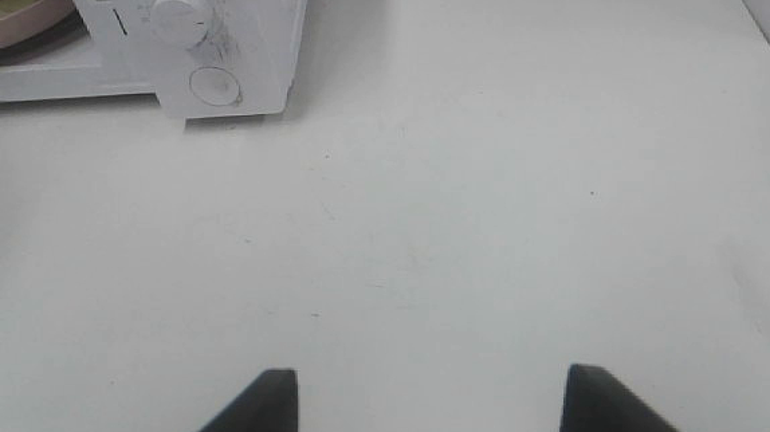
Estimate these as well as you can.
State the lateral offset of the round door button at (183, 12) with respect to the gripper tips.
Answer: left: 151 mm
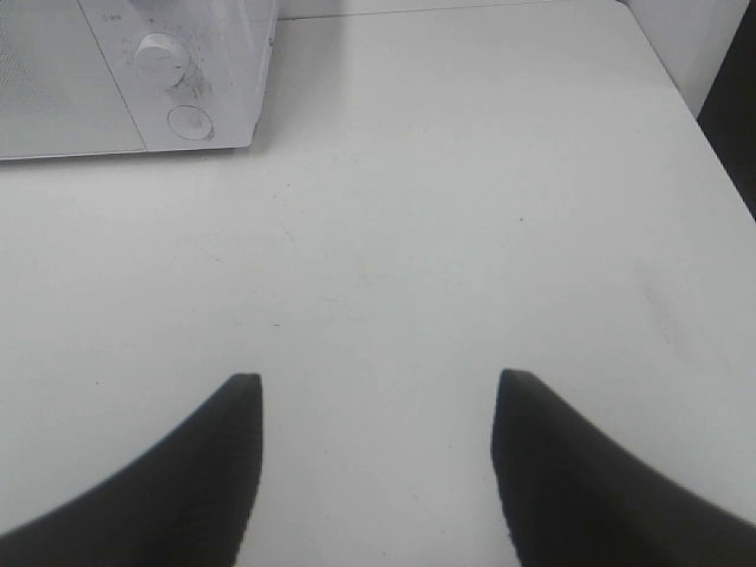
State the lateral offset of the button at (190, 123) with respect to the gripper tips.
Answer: left: 149 mm
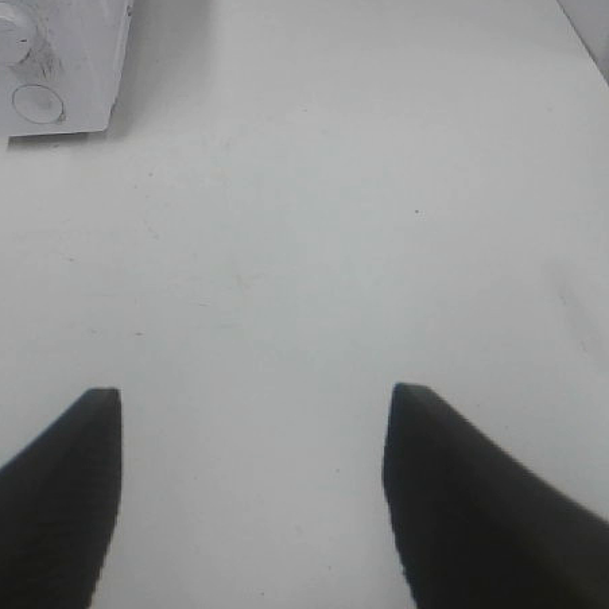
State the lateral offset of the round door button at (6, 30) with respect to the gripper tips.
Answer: left: 151 mm
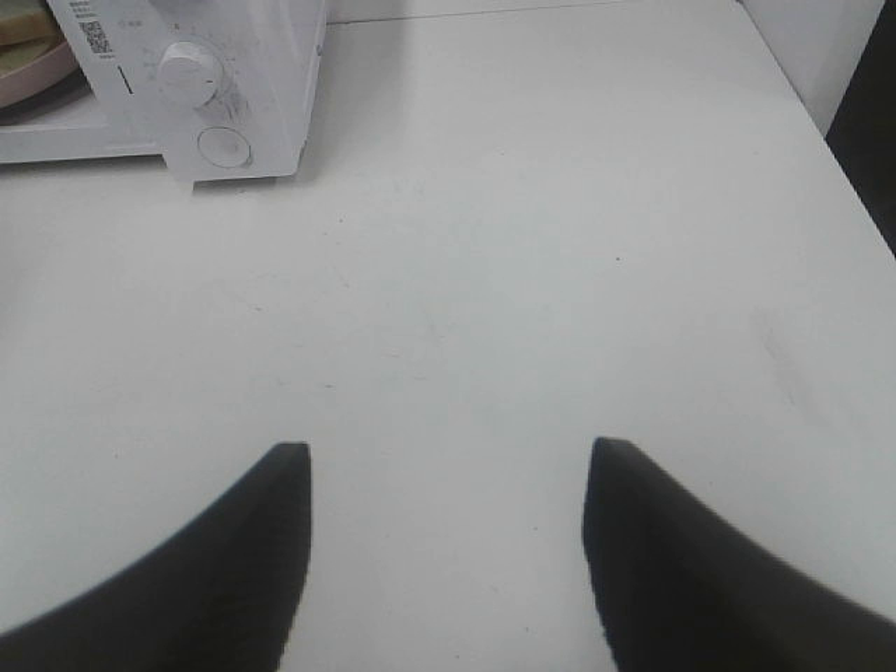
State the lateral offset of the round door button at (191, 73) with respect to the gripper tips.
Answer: left: 151 mm
